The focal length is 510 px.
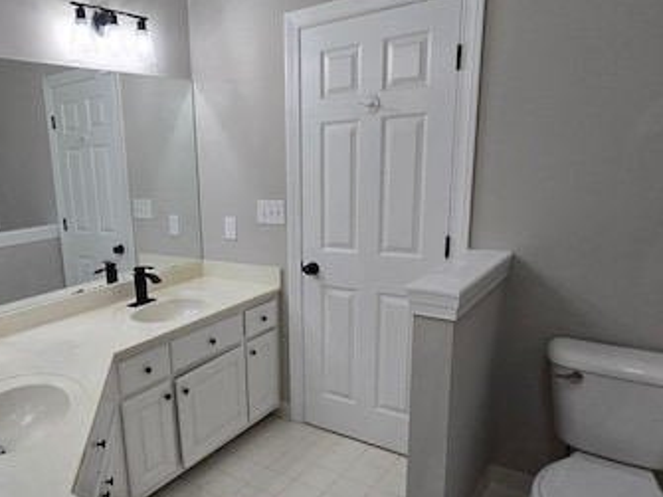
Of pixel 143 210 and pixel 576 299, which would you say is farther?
pixel 143 210

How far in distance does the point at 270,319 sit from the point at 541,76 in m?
1.51

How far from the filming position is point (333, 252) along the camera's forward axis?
2.50m

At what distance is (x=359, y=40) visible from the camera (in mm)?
2308

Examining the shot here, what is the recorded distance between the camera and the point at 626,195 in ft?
6.56

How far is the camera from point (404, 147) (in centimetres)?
230

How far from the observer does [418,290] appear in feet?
5.38

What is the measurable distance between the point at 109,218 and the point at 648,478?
90.2 inches

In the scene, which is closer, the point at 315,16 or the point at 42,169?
the point at 42,169

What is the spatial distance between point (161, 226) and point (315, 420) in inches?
52.0

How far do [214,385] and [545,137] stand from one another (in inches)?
63.9

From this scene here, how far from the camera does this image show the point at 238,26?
8.38ft

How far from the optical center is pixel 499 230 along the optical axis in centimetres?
220

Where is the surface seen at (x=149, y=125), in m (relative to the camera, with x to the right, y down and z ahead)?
(-0.93, -0.62, 2.51)

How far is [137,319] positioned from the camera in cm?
214

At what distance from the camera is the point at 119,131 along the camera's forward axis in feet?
7.70

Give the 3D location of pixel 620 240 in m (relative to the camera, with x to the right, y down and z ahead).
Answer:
(0.95, -0.01, 2.02)

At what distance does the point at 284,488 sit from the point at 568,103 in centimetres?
185

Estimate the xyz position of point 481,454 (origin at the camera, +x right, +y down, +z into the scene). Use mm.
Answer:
(588, 857, 2213)

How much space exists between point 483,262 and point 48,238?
174 centimetres

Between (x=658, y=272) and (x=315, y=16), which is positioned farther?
(x=315, y=16)
